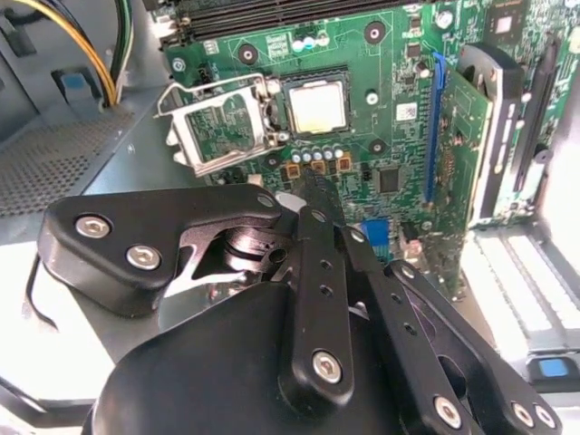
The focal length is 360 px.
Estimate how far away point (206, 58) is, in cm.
21.8
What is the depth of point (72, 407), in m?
0.20
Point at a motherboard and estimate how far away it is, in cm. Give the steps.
Pixel: (426, 106)
Endpoints: (176, 148), (549, 148)
Apparent size = 549 − 176 = 373 px
True size ≈ 24.9 cm
Distance = focal length × true size / apparent size = 360 × 24.9 / 373 = 24.0 cm
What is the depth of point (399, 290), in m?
0.10
